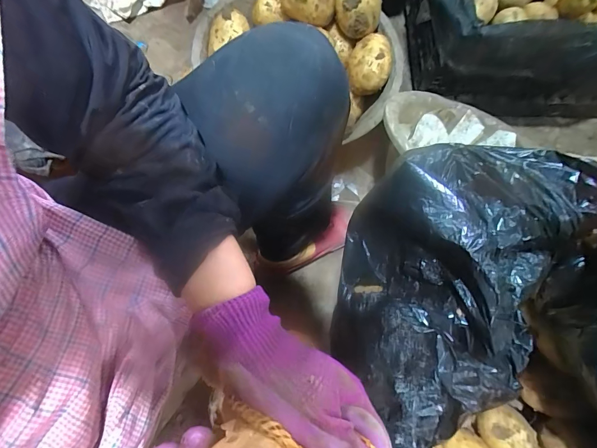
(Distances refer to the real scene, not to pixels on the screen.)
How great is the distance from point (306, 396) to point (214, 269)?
9.4 centimetres

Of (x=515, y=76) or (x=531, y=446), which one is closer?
(x=531, y=446)

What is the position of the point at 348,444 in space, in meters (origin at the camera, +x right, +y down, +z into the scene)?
(0.029, 0.130, 0.202)

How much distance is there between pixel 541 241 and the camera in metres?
0.31

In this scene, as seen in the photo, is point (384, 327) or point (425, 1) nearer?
point (384, 327)

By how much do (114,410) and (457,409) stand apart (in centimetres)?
28.9

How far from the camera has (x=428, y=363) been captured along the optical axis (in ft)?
0.83

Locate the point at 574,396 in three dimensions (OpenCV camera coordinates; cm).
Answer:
(36.6, 22.8, 45.7)

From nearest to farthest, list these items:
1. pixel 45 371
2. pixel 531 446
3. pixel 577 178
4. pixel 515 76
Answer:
pixel 45 371, pixel 577 178, pixel 531 446, pixel 515 76

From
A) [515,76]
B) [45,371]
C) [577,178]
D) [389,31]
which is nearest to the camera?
[45,371]

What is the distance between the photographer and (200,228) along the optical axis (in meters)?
0.23

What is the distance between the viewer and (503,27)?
1.661 ft

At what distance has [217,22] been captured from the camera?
2.129 feet

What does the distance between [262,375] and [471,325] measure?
156 mm

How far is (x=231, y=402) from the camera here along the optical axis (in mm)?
222

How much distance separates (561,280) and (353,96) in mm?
460

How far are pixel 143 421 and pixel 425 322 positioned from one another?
0.27 metres

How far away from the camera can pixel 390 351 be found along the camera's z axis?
0.28 metres

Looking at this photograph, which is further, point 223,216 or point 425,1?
point 425,1

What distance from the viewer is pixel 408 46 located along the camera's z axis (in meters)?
0.80

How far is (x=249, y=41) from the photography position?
0.27m

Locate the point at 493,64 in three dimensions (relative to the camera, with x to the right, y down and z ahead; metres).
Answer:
(0.316, -0.259, 0.559)

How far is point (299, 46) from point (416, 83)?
566 millimetres
